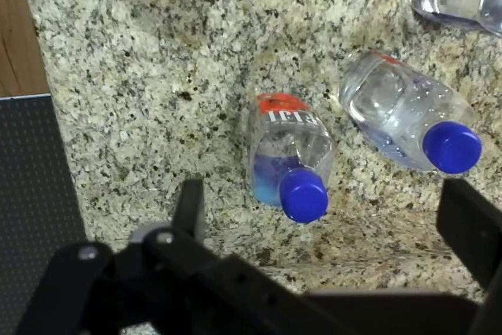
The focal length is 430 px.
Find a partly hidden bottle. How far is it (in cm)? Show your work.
Location: (291, 146)
Endpoints: (248, 157), (332, 158)
Size in pixels = √((332 − 248)² + (158 − 157)²) = 84 px
True size ≈ 6.2 cm
Depth = focal length × true size ÷ size in pixels = 430 × 6.2 ÷ 84 = 31.7 cm
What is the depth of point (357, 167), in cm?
47.0
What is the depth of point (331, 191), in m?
0.48
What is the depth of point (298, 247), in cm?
45.1
